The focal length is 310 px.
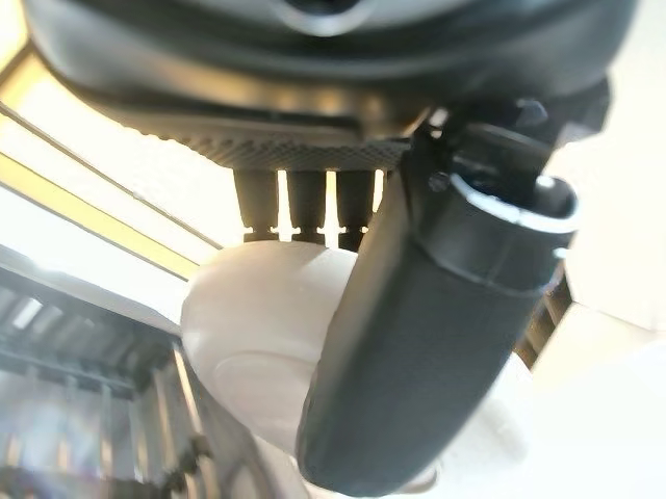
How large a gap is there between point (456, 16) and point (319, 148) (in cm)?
3.6

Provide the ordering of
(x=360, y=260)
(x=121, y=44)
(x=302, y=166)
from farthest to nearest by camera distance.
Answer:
(x=302, y=166) → (x=360, y=260) → (x=121, y=44)

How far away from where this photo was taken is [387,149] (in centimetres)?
6.8

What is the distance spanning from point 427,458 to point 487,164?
57 millimetres

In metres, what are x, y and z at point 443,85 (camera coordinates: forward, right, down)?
(0.048, 0.015, -0.027)

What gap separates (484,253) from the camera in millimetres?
44

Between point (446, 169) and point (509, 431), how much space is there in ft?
0.30

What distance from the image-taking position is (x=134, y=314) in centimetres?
37.4

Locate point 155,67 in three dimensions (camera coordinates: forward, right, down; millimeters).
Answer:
(42, -26, -27)

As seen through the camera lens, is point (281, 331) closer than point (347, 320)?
No

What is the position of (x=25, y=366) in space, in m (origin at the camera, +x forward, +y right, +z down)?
(0.297, -0.306, 0.097)

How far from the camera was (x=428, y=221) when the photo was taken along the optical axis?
0.05 m

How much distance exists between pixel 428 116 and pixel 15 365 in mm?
420

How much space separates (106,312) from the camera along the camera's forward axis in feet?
1.16

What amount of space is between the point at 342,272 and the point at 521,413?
77 mm

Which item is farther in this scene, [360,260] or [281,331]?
[281,331]

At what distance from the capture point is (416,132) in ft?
0.18

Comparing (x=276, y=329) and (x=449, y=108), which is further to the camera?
(x=276, y=329)

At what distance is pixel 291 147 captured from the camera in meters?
0.07

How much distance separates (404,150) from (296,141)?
0.02m

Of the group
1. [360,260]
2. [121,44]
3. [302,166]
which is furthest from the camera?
[302,166]

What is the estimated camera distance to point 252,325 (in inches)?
3.81

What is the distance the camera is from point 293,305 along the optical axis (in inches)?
3.61
